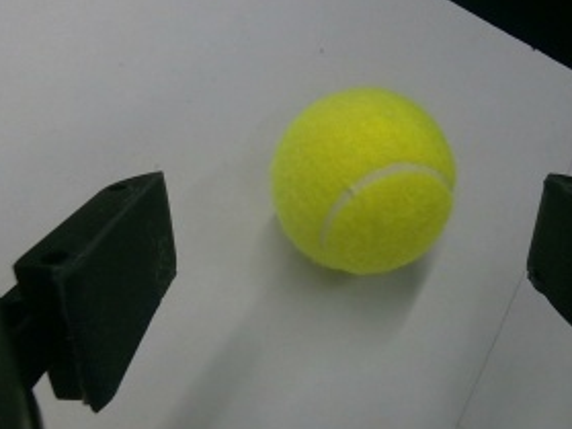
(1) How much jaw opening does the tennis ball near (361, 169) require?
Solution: Somewhere near 61 millimeters.
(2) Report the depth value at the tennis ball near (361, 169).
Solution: The tennis ball near (361, 169) sits about 134 millimeters away.
